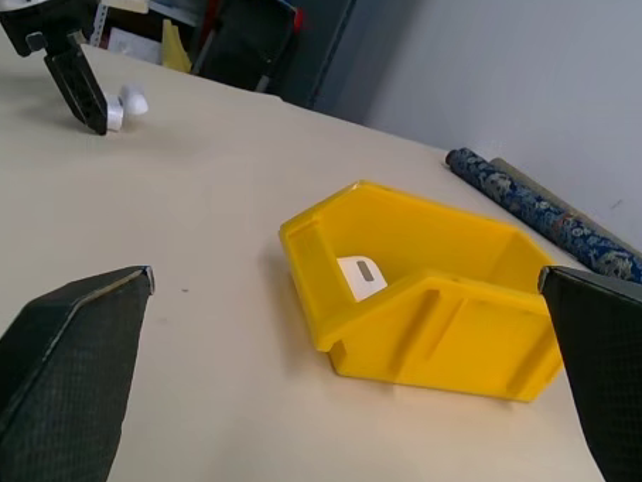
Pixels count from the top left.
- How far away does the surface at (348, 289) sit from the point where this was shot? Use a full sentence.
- The surface at (348, 289) sits 0.302m from the camera.
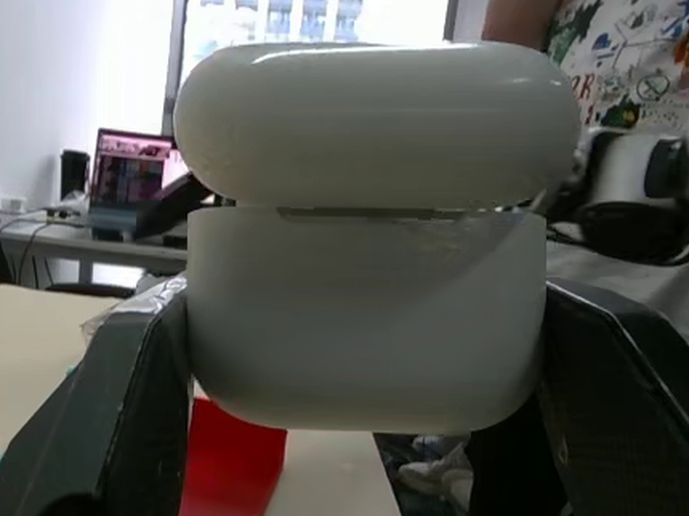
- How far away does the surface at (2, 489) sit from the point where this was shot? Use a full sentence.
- The surface at (2, 489) sits 0.058m from the camera.
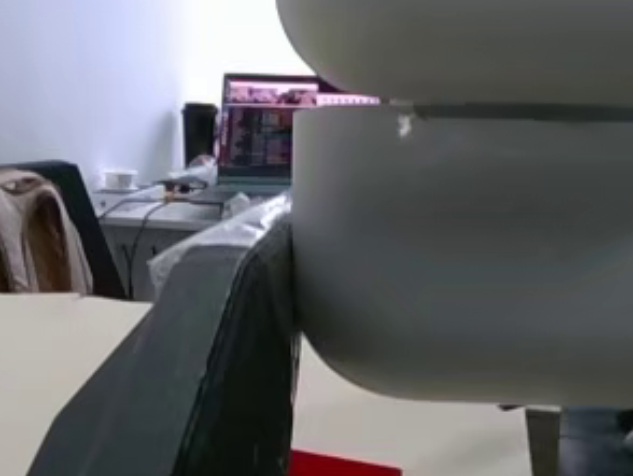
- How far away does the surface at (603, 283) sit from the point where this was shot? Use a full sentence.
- The surface at (603, 283) sits 0.084m from the camera.
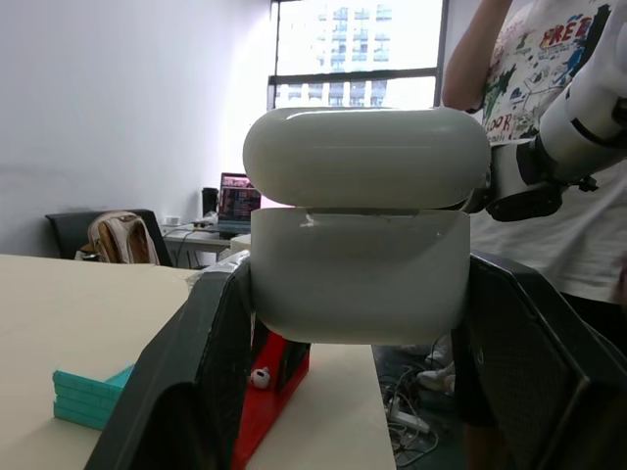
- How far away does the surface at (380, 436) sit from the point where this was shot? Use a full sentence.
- The surface at (380, 436) sits 0.304m from the camera.
